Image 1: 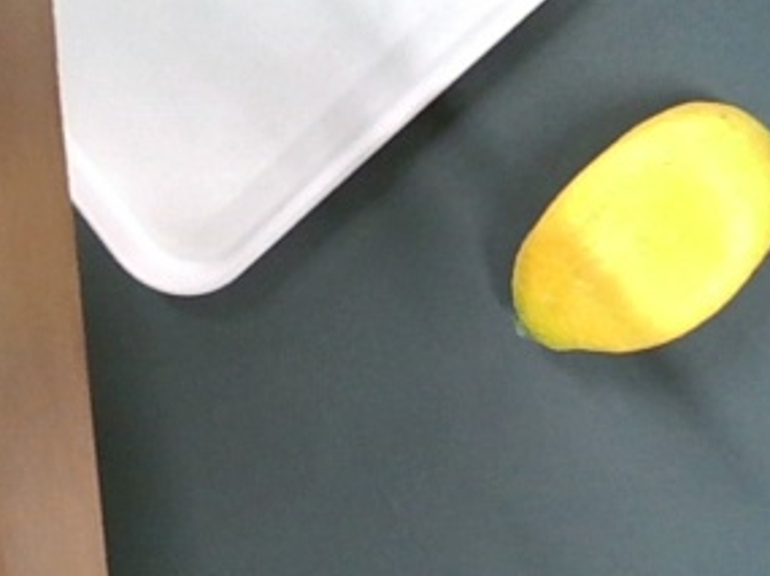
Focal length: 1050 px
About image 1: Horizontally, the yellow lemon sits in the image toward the right.
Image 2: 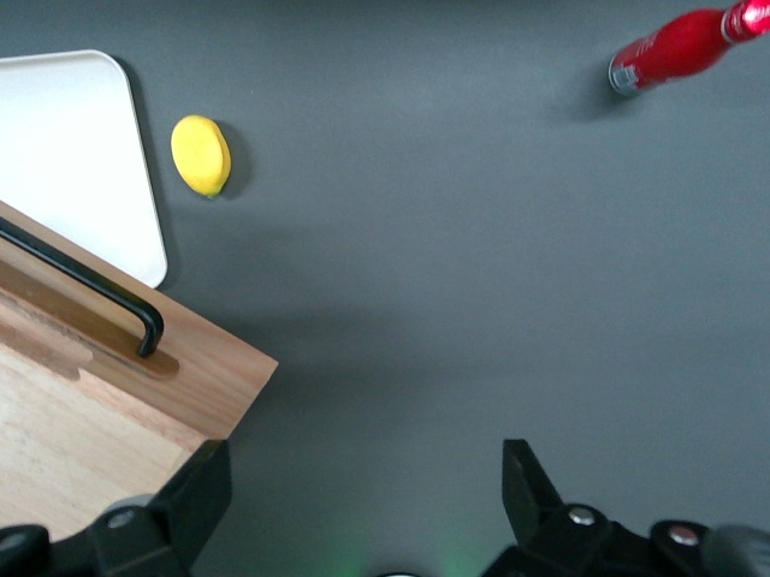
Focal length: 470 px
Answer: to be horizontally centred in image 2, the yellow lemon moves right.
